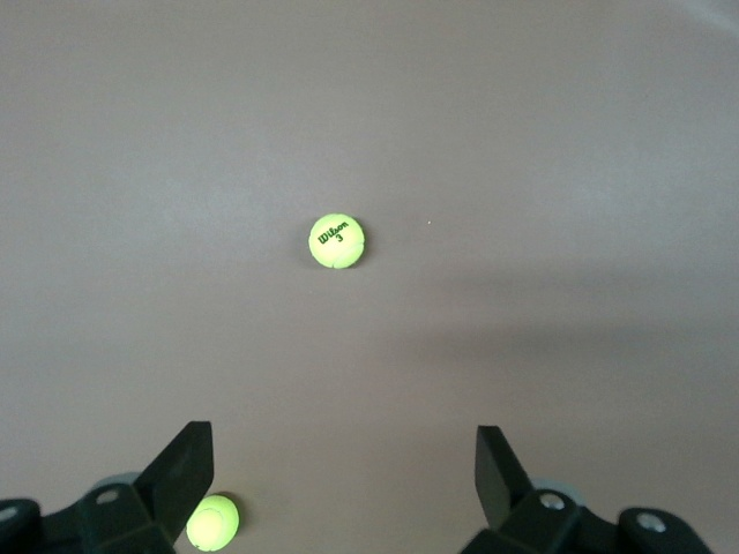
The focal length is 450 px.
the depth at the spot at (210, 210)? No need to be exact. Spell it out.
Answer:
fifty-nine centimetres
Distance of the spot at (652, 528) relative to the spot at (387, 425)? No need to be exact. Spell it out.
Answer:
fifty-five centimetres
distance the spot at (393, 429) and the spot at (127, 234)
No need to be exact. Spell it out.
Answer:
forty-five centimetres
